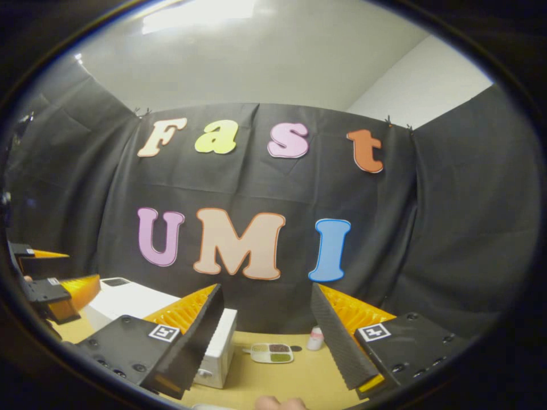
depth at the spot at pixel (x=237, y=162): 76.2 centimeters
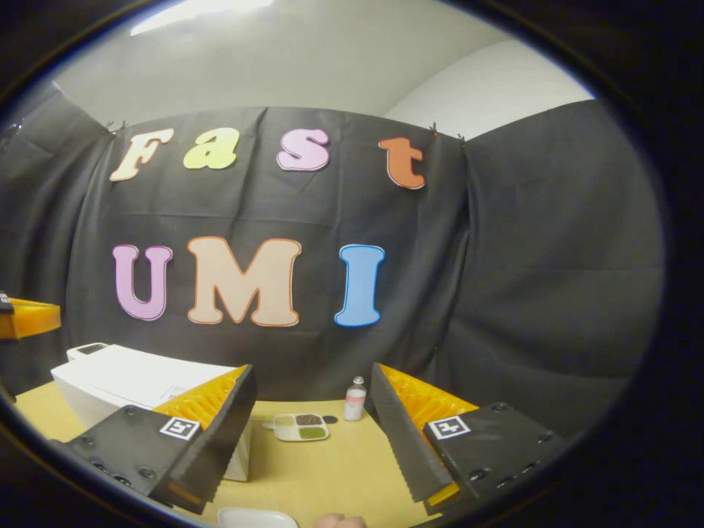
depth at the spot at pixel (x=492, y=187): 77.6 centimeters
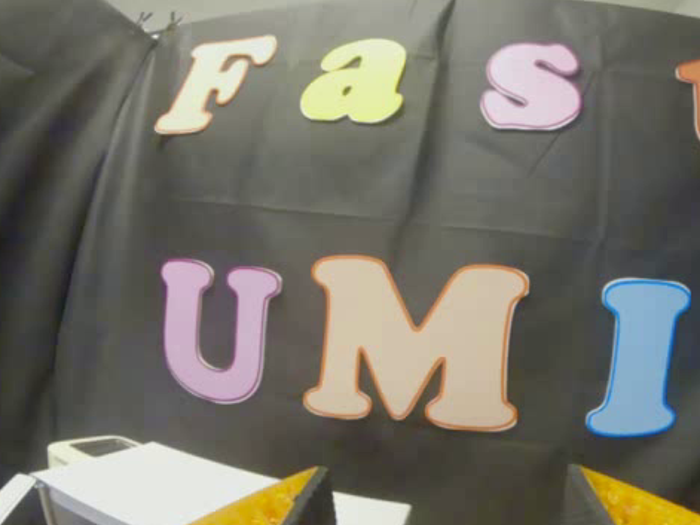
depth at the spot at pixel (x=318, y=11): 94.9 centimeters
